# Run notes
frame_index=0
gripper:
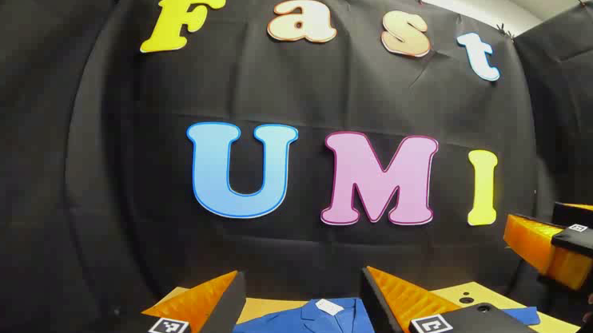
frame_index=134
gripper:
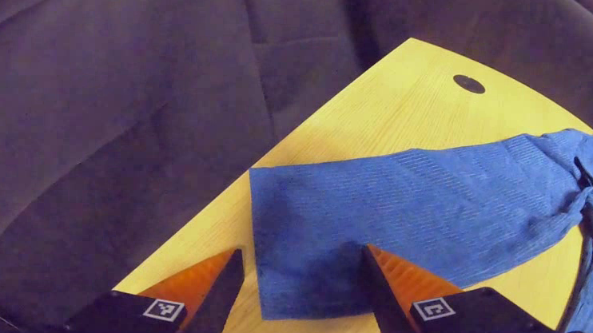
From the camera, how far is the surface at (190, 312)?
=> Approx. 0.080 m
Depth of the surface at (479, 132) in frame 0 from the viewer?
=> Approx. 0.687 m
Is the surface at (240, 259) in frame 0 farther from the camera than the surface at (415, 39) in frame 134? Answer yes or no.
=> Yes
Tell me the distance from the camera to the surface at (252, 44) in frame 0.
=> Approx. 0.721 m
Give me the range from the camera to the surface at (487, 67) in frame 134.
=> Approx. 0.361 m
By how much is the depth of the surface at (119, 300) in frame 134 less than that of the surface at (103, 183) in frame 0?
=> 0.636 m
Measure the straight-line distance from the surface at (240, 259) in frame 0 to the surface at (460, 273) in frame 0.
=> Approx. 0.753 m
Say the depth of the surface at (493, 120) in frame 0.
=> Approx. 0.682 m
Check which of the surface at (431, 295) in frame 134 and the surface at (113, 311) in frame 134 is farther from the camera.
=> The surface at (431, 295) in frame 134
